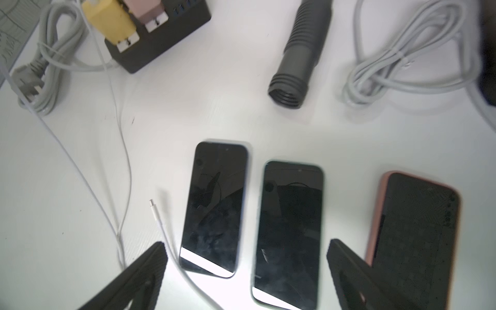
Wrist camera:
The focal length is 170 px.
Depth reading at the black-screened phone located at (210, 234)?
21cm
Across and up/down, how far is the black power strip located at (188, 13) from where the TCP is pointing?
Left 9cm, up 15cm
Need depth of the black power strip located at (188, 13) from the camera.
27cm
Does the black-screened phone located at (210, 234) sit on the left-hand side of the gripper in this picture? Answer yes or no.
Yes
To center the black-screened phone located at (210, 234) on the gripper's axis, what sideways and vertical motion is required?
Left 4cm, down 9cm
